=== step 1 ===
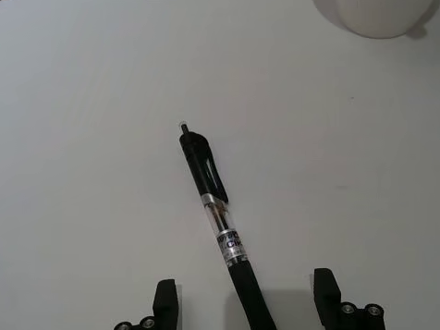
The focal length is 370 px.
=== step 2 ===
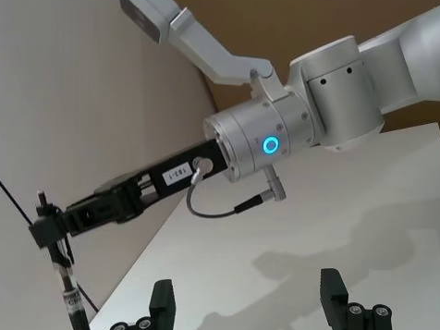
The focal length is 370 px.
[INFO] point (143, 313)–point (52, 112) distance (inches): 12.0
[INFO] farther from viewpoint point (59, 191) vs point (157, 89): point (157, 89)
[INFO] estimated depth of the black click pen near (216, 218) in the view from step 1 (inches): 7.7
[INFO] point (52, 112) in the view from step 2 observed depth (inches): 20.3
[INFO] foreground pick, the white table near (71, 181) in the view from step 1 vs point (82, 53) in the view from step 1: white table near (71, 181) in the view from step 1
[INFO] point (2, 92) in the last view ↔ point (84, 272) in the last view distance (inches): 10.3
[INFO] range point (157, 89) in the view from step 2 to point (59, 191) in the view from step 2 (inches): 12.0
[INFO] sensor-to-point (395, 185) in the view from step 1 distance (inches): 7.9
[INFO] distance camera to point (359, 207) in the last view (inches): 21.4
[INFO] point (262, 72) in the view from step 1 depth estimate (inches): 9.3
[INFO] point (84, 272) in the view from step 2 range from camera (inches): 20.4
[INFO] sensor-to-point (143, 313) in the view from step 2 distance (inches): 19.2
